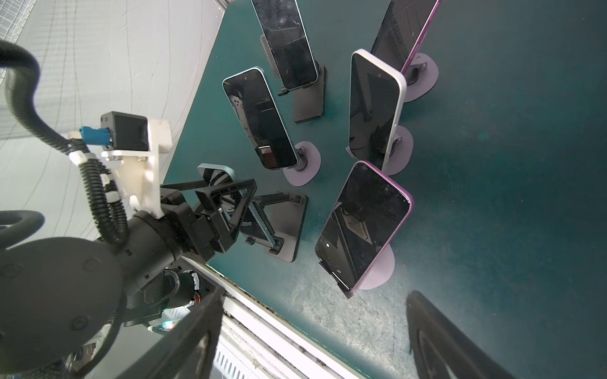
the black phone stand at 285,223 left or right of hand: Left.
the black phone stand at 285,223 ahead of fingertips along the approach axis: 262 mm.
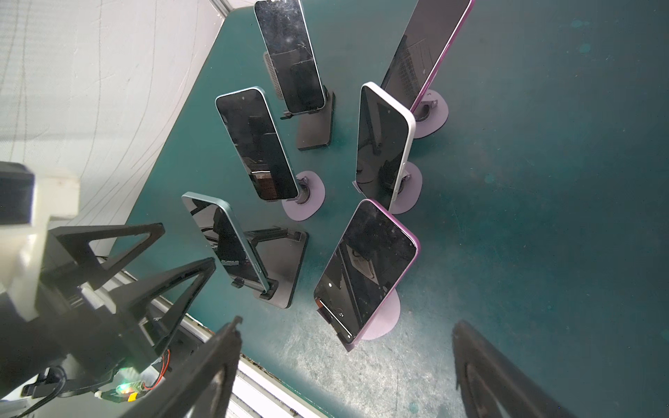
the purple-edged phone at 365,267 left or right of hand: Right.
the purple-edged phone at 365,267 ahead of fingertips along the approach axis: 116 mm.
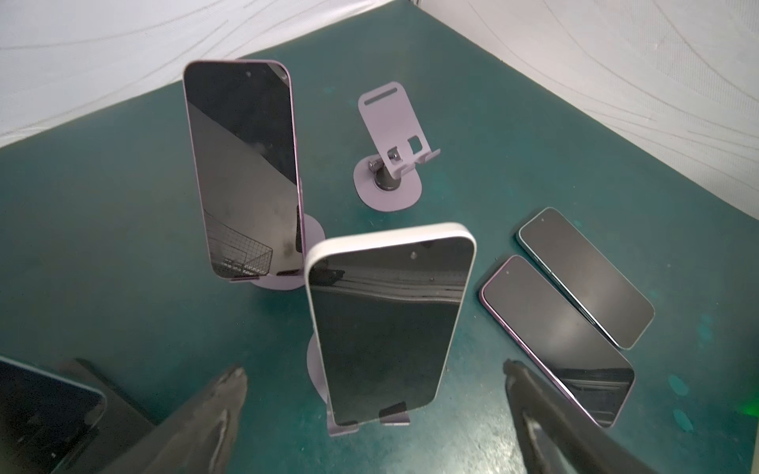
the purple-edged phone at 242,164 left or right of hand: Left.
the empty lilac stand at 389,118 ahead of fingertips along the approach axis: 218 mm.
